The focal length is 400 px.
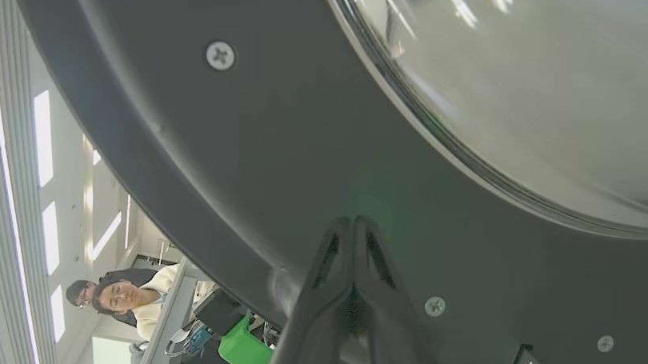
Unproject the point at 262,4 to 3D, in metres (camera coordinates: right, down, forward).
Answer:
(-0.020, -0.056, 0.120)

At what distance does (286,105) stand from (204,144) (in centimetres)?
2.9

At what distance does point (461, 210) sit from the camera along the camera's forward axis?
0.144 meters

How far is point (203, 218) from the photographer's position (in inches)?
5.20

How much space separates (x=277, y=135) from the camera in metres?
0.127

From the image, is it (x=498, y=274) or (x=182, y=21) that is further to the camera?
(x=498, y=274)

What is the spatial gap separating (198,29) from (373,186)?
7.5 cm

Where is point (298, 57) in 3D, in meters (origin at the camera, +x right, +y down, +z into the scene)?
(-0.008, -0.040, 0.125)

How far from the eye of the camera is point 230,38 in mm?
121

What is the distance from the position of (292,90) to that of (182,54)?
0.116 ft

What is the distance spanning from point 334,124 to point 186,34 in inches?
2.11

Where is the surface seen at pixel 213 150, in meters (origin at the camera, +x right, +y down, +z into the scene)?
(-0.036, -0.010, 0.128)

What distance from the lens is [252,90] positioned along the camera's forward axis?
0.407ft

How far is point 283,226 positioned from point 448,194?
0.061m

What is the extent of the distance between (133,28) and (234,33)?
0.031 metres

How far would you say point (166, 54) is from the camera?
0.398 ft

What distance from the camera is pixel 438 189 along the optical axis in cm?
14.2

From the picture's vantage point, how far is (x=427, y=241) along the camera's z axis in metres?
0.143

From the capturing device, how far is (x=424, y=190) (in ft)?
0.461
